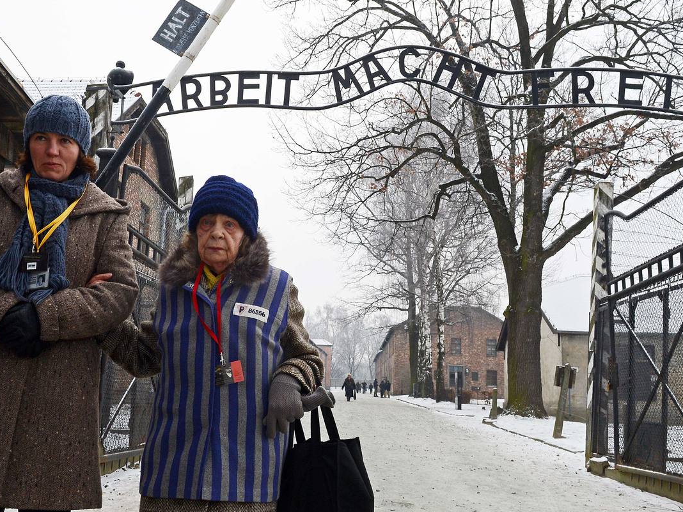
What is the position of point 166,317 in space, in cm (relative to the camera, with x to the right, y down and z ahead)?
(-63, 22, 261)

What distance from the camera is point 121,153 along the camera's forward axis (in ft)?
15.0

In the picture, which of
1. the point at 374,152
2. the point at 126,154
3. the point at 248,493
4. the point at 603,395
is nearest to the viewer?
the point at 248,493

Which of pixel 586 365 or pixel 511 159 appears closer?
pixel 511 159

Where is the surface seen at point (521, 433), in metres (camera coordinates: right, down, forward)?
(3.74, 3.69, 14.83)

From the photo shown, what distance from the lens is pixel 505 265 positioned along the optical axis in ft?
62.7

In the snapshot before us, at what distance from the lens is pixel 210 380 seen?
8.01 feet

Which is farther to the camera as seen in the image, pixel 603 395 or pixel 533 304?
pixel 533 304

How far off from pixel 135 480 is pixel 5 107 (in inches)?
156

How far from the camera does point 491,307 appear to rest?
125ft

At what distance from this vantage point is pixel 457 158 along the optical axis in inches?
726

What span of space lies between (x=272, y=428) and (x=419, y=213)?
2975 cm

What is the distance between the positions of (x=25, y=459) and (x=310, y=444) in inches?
36.5

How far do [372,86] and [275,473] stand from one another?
587cm

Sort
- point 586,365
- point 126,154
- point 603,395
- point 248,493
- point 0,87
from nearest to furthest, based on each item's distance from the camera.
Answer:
1. point 248,493
2. point 126,154
3. point 0,87
4. point 603,395
5. point 586,365

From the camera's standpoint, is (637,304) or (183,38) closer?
(183,38)

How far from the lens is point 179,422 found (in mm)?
2448

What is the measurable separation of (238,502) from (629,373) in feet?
20.9

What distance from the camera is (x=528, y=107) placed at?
7562 millimetres

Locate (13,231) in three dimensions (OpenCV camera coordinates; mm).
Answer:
(-1138, -85, 2545)

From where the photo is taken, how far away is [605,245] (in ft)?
29.5

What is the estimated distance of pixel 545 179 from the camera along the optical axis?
1768 centimetres

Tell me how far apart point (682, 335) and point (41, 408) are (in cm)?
571
